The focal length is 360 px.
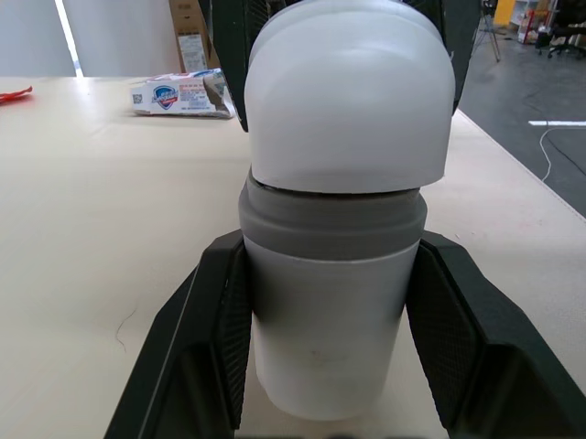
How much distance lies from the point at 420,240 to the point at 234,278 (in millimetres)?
43

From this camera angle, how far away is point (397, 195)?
67mm

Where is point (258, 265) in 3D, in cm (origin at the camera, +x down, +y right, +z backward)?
(1.0, -0.8, -7.8)

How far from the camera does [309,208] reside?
0.066m

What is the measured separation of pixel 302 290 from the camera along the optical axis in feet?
0.244

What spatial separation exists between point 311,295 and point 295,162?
0.093 ft

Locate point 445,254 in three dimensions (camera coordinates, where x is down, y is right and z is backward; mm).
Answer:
(7, 32, -76)

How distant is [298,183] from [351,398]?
6.0 cm

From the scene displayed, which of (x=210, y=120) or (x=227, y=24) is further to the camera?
(x=210, y=120)

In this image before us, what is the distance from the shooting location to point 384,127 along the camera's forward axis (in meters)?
0.061

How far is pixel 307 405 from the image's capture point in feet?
0.302

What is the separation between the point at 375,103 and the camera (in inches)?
2.35

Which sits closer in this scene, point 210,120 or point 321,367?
point 321,367

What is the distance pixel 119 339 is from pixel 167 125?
28.9 cm

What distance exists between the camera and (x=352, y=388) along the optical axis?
3.54 inches

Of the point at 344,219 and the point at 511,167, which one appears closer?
the point at 344,219

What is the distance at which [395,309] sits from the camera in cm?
8.3
